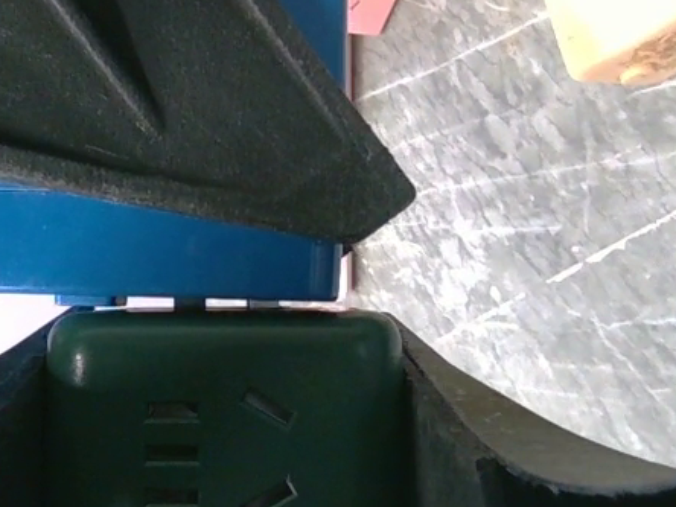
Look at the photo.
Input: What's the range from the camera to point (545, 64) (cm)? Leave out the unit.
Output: 34.6
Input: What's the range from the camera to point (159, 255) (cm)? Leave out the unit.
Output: 10.0
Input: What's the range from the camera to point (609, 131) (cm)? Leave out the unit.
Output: 31.9
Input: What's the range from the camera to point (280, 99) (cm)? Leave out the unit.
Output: 9.1
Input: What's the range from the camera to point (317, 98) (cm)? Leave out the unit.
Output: 9.2
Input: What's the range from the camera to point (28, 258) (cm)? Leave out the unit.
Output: 9.7
